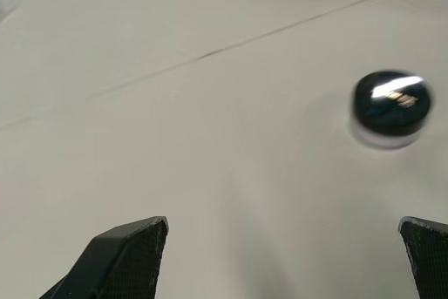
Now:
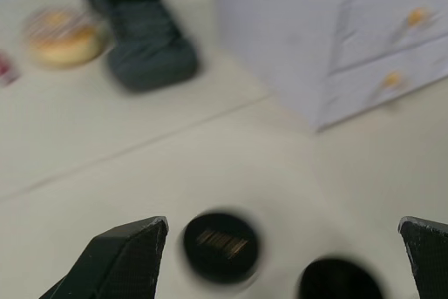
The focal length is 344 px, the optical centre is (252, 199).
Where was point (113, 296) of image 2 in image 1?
on the gripper
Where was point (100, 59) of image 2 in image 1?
out of view
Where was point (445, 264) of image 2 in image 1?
on the gripper
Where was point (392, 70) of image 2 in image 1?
out of view
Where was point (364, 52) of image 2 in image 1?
out of view
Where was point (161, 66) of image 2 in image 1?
out of view
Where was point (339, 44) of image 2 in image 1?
out of view
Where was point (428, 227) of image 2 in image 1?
on the gripper
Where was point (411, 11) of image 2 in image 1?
out of view
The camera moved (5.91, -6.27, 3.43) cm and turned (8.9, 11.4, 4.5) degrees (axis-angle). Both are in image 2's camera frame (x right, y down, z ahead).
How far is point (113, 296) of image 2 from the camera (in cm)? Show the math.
In image 1: it moves with the camera, so can't triangulate
Estimated depth ≈ 6.6 cm
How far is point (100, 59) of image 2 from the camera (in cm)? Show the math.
In image 1: out of view, so can't triangulate
Estimated depth ≈ 40.6 cm
